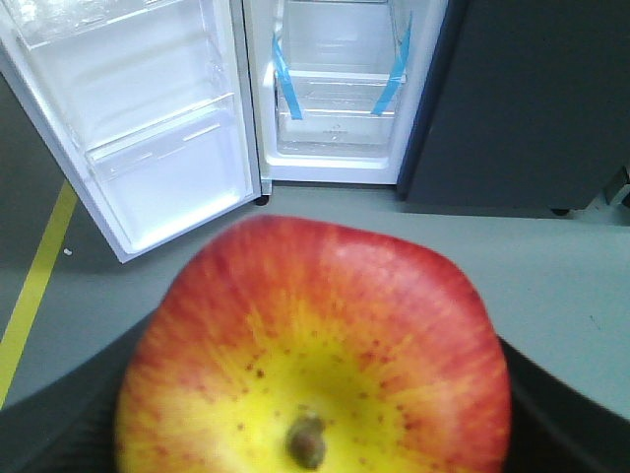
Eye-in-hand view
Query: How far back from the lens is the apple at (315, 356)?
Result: ~0.083 m
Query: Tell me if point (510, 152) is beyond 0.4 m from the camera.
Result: yep
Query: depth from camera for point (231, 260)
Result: ~0.089 m
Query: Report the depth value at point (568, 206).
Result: ~1.254 m
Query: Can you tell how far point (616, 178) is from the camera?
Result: ~1.334 m
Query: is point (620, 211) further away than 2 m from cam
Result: nope
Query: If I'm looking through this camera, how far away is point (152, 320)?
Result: ~0.089 m
